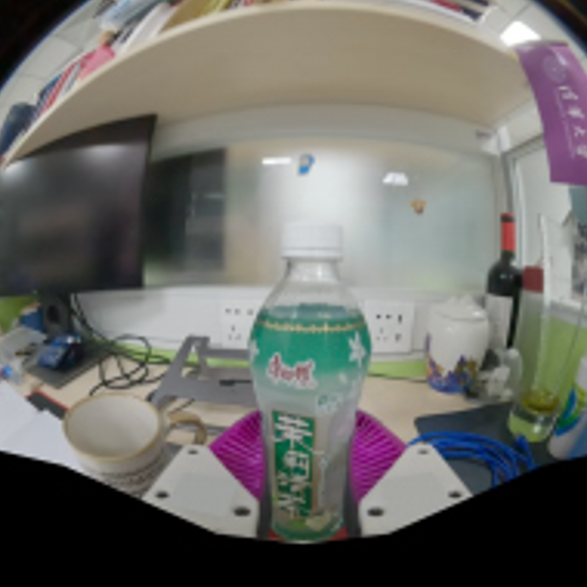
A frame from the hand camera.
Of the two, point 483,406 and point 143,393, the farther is point 143,393.
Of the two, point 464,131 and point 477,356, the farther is point 464,131.
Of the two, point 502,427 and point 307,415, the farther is point 502,427.
